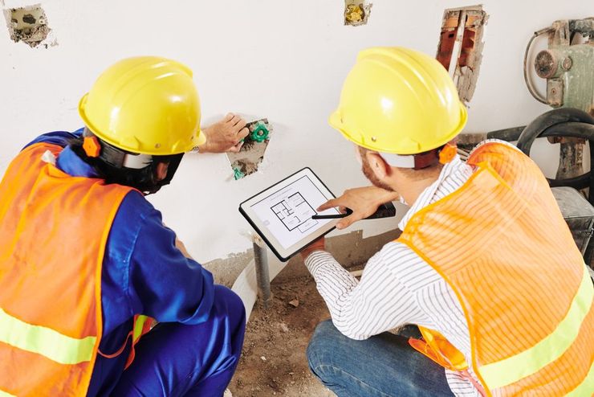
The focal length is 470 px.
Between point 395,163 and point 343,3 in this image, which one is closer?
point 395,163

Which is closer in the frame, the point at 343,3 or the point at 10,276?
the point at 10,276

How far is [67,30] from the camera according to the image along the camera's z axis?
4.15 ft

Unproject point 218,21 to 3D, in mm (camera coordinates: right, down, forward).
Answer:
(-235, -532, 1399)

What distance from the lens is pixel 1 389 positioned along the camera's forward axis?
0.96 meters

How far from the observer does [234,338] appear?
1.44 metres

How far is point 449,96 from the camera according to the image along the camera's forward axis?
1100 mm

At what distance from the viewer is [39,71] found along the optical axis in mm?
1295

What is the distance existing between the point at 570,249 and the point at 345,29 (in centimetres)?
97

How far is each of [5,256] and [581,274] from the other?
127cm

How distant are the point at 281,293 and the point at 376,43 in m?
1.14

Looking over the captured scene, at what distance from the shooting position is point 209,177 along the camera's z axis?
1.69 meters

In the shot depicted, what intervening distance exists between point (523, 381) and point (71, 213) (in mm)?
1014

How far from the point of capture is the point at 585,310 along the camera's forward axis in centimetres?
105

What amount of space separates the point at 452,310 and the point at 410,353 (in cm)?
42

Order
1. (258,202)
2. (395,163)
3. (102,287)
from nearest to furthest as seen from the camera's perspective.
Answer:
1. (102,287)
2. (395,163)
3. (258,202)

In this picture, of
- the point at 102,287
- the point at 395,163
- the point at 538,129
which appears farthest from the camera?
the point at 538,129

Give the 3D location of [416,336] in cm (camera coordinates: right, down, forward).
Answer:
(43, 50, 168)

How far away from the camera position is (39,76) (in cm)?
130

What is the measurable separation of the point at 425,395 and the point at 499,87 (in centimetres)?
137

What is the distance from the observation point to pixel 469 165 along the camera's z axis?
1.13 meters

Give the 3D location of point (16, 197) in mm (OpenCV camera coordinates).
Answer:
(-615, -3, 1021)

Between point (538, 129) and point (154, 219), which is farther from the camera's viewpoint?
point (538, 129)
